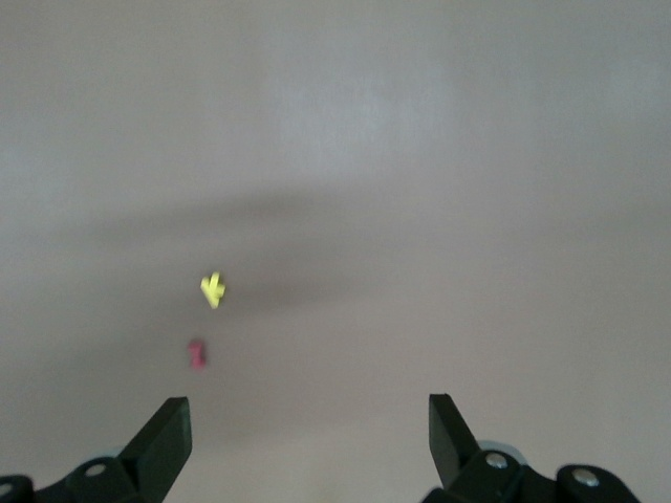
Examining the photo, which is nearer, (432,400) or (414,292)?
(432,400)

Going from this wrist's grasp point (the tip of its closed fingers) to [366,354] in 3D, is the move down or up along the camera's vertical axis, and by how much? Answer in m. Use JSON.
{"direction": "down", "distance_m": 0.062}

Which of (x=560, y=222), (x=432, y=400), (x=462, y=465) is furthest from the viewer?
(x=560, y=222)

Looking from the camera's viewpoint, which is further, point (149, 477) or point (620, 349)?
point (620, 349)

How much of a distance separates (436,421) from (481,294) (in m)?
0.36

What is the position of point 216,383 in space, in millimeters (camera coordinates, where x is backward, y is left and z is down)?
(-477, 144, 153)

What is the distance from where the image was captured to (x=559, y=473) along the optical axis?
0.10 meters

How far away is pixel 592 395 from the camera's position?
514 mm

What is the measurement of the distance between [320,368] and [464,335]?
0.18m

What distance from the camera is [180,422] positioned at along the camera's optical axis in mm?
140

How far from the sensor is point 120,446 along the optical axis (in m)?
0.48

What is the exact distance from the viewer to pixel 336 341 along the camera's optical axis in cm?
47.8

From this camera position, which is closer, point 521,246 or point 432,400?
point 432,400

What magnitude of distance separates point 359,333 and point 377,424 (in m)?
0.13

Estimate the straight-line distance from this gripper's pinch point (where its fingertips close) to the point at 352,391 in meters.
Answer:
0.35

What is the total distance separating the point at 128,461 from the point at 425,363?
0.42 m

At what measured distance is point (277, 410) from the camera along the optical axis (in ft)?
1.62

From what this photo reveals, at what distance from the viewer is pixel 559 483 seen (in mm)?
97

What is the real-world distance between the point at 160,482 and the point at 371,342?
14.67 inches

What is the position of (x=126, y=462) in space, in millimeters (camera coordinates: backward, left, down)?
(-112, 59, 59)

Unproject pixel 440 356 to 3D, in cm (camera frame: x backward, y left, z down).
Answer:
(-49.0, -12.4, 12.6)

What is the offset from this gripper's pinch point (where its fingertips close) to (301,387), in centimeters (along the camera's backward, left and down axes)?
(-32.6, 3.4, 10.2)

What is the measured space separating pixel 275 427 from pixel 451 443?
1.404 feet

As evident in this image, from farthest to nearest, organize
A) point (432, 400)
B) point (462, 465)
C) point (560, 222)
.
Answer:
point (560, 222), point (432, 400), point (462, 465)

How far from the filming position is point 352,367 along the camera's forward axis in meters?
0.49

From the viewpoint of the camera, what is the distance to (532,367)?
1.639ft

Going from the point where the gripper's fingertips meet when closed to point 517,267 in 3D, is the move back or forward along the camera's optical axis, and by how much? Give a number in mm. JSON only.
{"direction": "forward", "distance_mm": 298}
